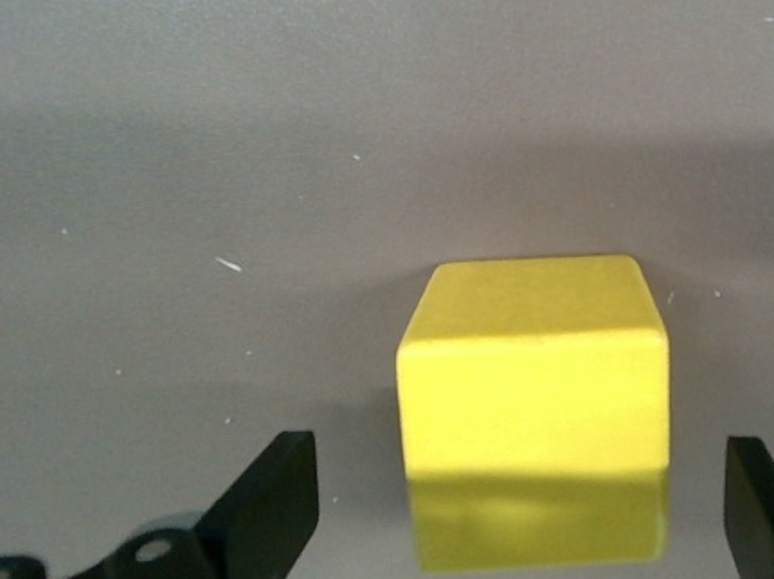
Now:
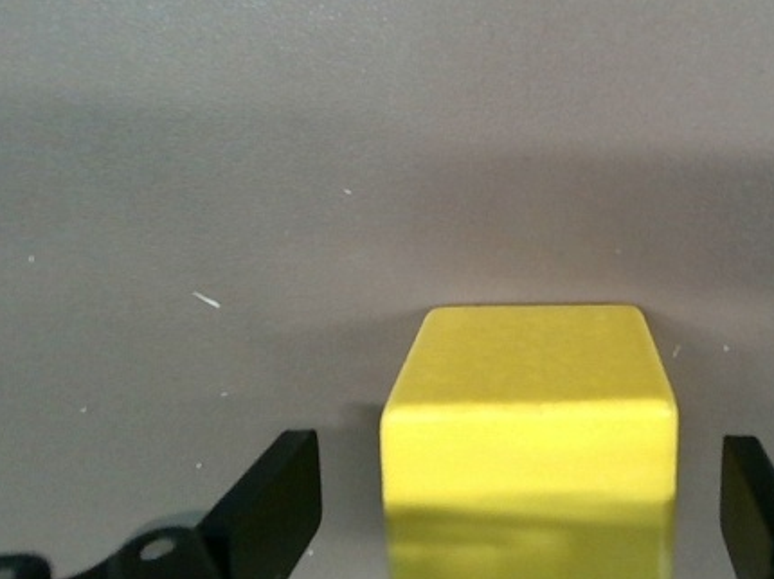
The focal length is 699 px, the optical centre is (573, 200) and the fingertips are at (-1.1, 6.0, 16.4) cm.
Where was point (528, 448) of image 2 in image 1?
[532, 377]
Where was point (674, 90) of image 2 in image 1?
[659, 51]
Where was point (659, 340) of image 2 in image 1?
[653, 286]
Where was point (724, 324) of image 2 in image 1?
[716, 273]
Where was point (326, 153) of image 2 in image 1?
[335, 122]
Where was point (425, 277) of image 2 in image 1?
[433, 235]
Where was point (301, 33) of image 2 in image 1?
[307, 9]
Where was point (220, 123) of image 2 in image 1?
[235, 96]
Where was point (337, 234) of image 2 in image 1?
[348, 197]
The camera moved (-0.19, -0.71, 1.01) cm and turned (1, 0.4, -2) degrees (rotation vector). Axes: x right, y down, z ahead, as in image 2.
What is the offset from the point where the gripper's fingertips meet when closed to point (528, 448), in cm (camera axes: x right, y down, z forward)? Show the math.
Same point in image 1: (532, 377)
Lens distortion: small
Corrected for the turn = (532, 377) rotated by (-1, -0.4, 2) degrees = (521, 388)
Disparity in y = 388 − 448 = -60 px
Pixels from centre = 388 − 200 = 188 px
Depth = (focal length × move down − pixels from centre × move ahead) ÷ disparity = (699 × (-0.71) − 188 × 1.01) ÷ (-60) = (-496.29 − 189.88) ÷ (-60) = -686.17 ÷ (-60) = 11.4 cm
Right of the camera = (x − centre x) × depth ÷ focal length = (528 − 573) × 11.4 ÷ 699 = -0.7 cm
Down from the camera = (y − centre y) × depth ÷ focal length = (448 − 200) × 11.4 ÷ 699 = 4.0 cm
From the fingertips = (right, down, depth) − fingertips = (-0.7, 4.0, 11.4) − (-1.1, 6.0, 16.4) = (0.4, -2.0, -5.0) cm
Would the fingertips close on that exact spot? no
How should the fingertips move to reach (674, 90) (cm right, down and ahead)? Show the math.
Same point in image 1: (659, 51)
Lens distortion: small
Corrected for the turn = (659, 51) rotated by (-1, -0.4, 2) degrees = (659, 67)
Disparity in y = 67 − 90 = -23 px
Pixels from centre = 67 − 200 = -133 px
Depth = (focal length × move down − pixels from centre × move ahead) ÷ disparity = (699 × (-0.71) − (-133) × 1.01) ÷ (-23) = (-496.29 − (-134.33)) ÷ (-23) = -361.96 ÷ (-23) = 15.7 cm
Right of the camera = (x − centre x) × depth ÷ focal length = (674 − 573) × 15.7 ÷ 699 = 2.3 cm
Down from the camera = (y − centre y) × depth ÷ focal length = (90 − 200) × 15.7 ÷ 699 = -2.5 cm
From the fingertips = (right, down, depth) − fingertips = (2.3, -2.5, 15.7) − (-1.1, 6.0, 16.4) = (3.4, -8.5, -0.7) cm
Would the fingertips close on that exact spot? no
